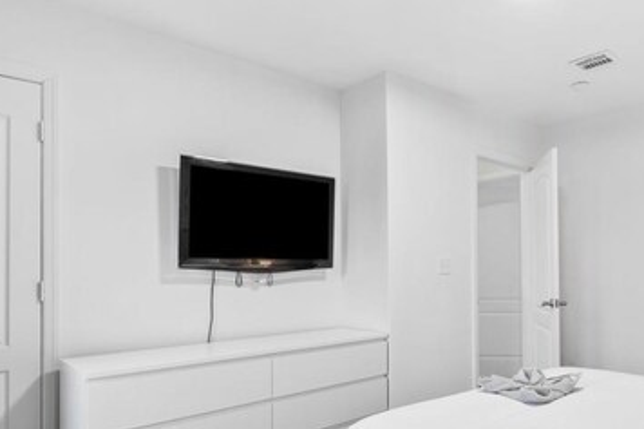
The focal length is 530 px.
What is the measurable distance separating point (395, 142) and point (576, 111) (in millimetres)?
1739

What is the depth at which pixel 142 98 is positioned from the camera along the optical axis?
3.13m

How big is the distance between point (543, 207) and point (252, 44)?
2.37m

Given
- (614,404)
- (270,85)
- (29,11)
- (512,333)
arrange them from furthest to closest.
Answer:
(512,333) → (270,85) → (29,11) → (614,404)

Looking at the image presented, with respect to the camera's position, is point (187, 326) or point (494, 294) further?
point (494, 294)

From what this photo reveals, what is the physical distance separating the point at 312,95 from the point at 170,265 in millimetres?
1505

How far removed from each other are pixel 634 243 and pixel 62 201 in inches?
147

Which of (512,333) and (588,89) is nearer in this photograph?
(588,89)

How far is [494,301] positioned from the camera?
4763 mm

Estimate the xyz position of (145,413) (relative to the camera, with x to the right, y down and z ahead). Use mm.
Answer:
(-753, 886, 2429)

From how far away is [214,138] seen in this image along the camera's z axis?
3346mm

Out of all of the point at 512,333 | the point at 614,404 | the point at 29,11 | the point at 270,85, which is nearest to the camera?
the point at 614,404

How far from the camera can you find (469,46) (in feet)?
10.1

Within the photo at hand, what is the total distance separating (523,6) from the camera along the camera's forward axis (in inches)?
102

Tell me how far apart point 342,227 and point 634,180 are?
7.54 feet

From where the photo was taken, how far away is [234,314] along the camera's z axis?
10.8 feet

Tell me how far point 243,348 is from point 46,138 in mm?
1364

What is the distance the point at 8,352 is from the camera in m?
2.65

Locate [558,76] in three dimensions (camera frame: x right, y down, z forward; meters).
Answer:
(1.60, -0.93, 3.44)

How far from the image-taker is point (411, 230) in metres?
3.51

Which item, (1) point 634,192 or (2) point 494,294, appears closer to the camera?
(1) point 634,192

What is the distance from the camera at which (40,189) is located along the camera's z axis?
9.20ft

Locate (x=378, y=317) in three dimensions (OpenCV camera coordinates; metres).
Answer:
(0.38, 0.68, 3.39)
